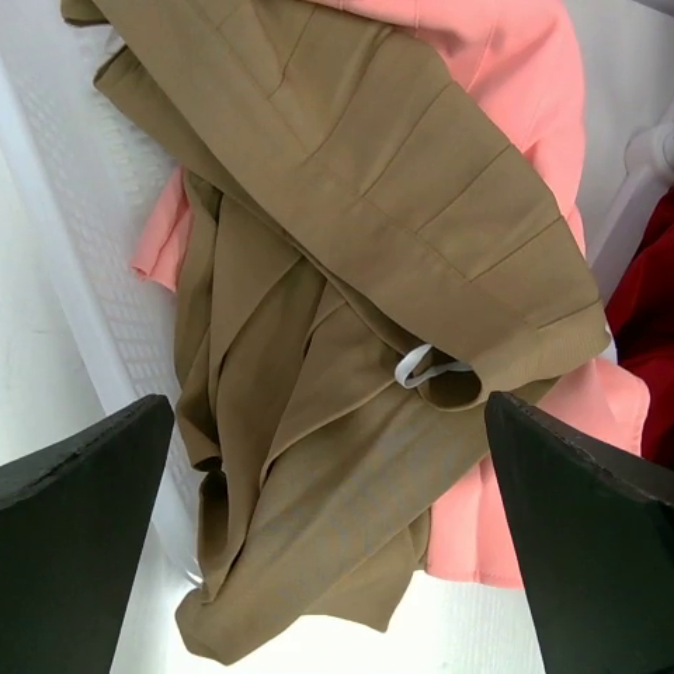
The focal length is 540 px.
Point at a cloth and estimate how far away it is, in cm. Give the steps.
Position in the image: (336, 256)
Edges: (178, 329), (586, 268)
Size in pixels = sqrt((586 - 178)**2 + (329 - 268)**2) = 413 px
Physical size ~ 22.2 cm
Distance = focal length * physical size / size in pixels = 540 * 22.2 / 413 = 29.0 cm
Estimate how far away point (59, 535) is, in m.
0.088
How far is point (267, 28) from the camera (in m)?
0.285
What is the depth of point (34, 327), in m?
0.322
